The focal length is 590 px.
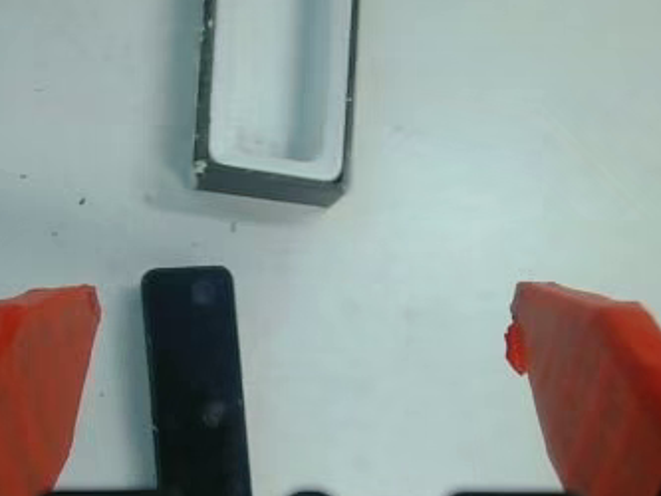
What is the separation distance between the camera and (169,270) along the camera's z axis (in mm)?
178

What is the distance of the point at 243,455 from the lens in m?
0.173

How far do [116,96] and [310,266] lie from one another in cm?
8.3

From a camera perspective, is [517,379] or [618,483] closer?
[618,483]

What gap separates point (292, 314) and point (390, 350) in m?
0.037

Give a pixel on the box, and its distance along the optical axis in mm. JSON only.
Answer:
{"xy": [276, 22], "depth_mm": 213}

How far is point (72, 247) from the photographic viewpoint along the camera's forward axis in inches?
7.27

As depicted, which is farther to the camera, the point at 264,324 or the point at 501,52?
the point at 501,52

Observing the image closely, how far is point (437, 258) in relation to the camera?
0.219 meters

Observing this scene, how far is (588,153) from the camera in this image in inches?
9.66

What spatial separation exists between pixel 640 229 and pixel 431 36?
11.1 cm

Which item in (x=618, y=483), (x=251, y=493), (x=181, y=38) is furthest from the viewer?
(x=181, y=38)

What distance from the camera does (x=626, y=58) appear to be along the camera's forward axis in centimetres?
25.7

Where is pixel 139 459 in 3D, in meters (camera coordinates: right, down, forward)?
(-0.061, 0.067, 0.178)

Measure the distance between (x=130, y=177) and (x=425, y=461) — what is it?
0.140 m

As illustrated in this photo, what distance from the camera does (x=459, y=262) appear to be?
222mm

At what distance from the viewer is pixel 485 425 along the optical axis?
0.214 metres

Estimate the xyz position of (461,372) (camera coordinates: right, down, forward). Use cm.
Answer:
(4.8, 4.5, 21.5)
